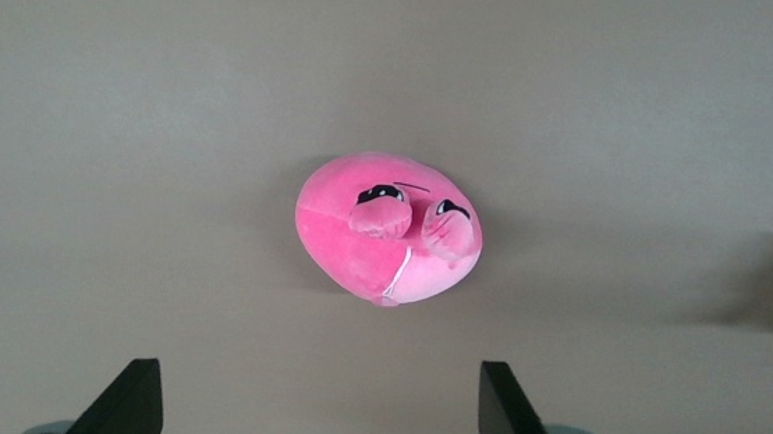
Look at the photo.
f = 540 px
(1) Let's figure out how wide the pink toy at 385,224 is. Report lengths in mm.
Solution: 173 millimetres
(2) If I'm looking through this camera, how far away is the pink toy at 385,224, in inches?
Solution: 17.0 inches
